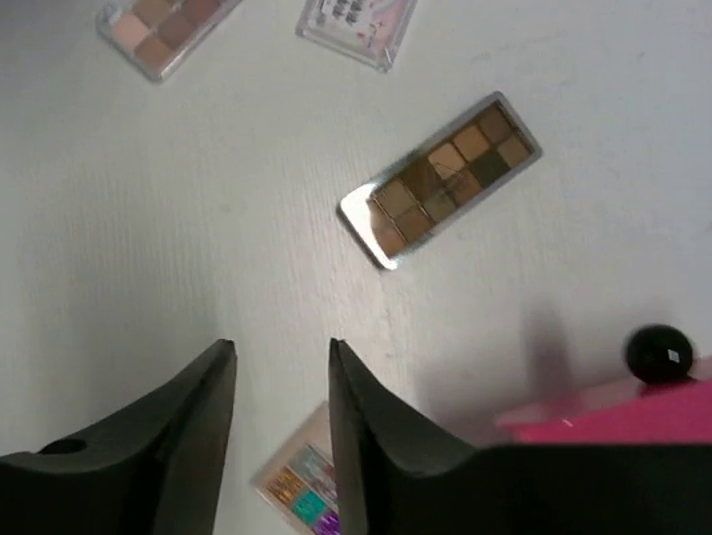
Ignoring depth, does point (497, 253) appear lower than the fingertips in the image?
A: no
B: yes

A

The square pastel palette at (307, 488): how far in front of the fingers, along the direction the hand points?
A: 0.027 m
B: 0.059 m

A

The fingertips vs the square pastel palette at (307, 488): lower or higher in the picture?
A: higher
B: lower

A

